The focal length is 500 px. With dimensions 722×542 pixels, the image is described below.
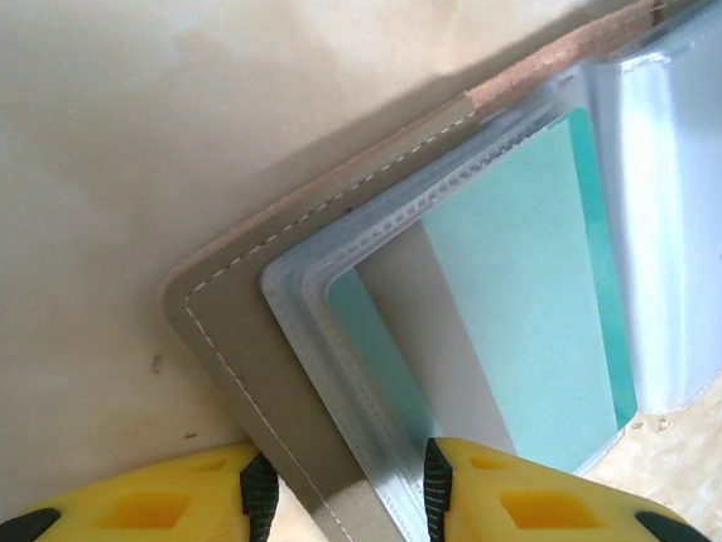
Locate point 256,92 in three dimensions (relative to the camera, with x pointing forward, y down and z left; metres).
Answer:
(0.069, -0.025, 0.015)

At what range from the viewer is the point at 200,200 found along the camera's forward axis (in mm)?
70

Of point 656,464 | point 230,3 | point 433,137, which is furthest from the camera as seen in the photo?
point 656,464

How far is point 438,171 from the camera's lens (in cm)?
8.0

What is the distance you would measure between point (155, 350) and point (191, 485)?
0.066ft

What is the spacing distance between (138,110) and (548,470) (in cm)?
7.7

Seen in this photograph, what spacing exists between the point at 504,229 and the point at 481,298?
0.013 m

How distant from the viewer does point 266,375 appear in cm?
7.8

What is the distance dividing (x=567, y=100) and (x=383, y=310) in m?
0.050

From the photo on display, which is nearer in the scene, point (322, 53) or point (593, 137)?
point (322, 53)

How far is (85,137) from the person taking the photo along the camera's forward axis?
61 mm

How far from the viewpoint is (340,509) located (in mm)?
94

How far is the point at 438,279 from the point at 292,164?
3.1cm

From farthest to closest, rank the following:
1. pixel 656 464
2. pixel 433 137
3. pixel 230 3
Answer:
pixel 656 464 > pixel 433 137 > pixel 230 3

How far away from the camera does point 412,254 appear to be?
80mm

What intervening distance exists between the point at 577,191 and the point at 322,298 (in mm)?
54

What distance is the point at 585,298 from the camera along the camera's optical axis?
105mm

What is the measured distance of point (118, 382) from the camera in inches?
2.83

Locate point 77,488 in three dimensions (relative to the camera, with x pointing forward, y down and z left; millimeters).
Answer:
(74, 33, 44)

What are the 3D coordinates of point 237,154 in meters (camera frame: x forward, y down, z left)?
(0.070, -0.017, 0.018)

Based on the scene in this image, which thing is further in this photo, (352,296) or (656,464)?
(656,464)

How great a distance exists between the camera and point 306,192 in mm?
76

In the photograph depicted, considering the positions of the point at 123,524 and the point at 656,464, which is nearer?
the point at 123,524
